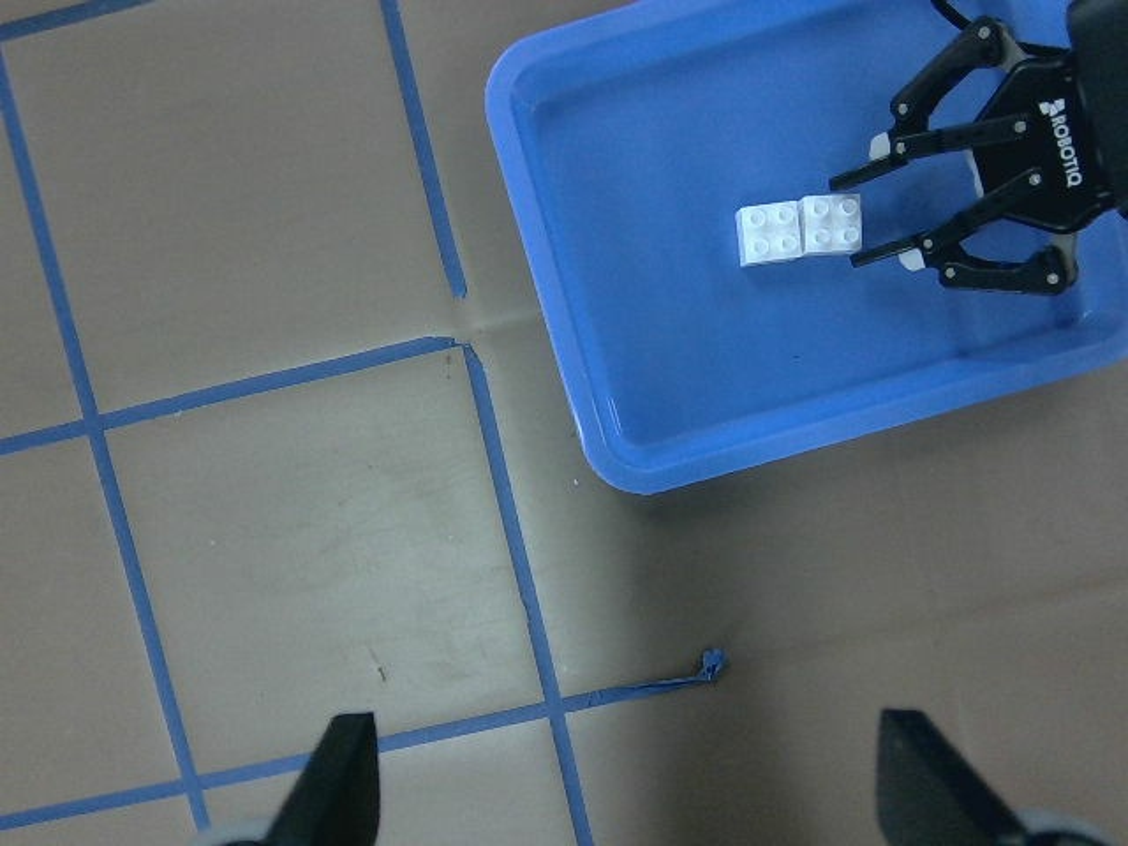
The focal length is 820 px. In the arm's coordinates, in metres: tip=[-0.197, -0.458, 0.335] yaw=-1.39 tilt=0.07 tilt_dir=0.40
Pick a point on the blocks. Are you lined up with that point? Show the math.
Blocks: at (802, 230)
Where the gripper would land: (602, 495)
Offset right in the picture ≈ 0.119 m
Offset up in the picture ≈ 0.154 m
Picture right, in the arm's axes = (cos(yaw), sin(yaw)) = (cos(-1.39), sin(-1.39)) = (0.180, -0.984)
Picture up, in the arm's axes = (-sin(yaw), cos(yaw)) = (0.984, 0.180)
Move = offset right × picture right + offset up × picture up = 0.119 × (0.180, -0.984) + 0.154 × (0.984, 0.180) = (0.173, -0.089) m
Goal = tip + move = (-0.197, -0.458) + (0.173, -0.089) = (-0.024, -0.547) m
Distance to move = √(0.173² + (-0.089)²) = 0.195 m
Lined up (within 0.02 m)? 0.195 ≥ 0.02, so no
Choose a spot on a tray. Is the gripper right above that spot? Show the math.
Tray: at (529, 177)
Where the gripper would land: (602, 495)
Offset right in the picture ≈ -0.037 m
Offset up in the picture ≈ 0.185 m
Picture right, in the arm's axes = (cos(yaw), sin(yaw)) = (cos(-1.39), sin(-1.39)) = (0.180, -0.984)
Picture up, in the arm's axes = (-sin(yaw), cos(yaw)) = (0.984, 0.180)
Move = offset right × picture right + offset up × picture up = -0.037 × (0.180, -0.984) + 0.185 × (0.984, 0.180) = (0.175, 0.070) m
Goal = tip + move = (-0.197, -0.458) + (0.175, 0.070) = (-0.022, -0.388) m
Distance to move = √(0.175² + 0.070²) = 0.188 m
Lined up (within 0.02 m)? 0.188 ≥ 0.02, so no
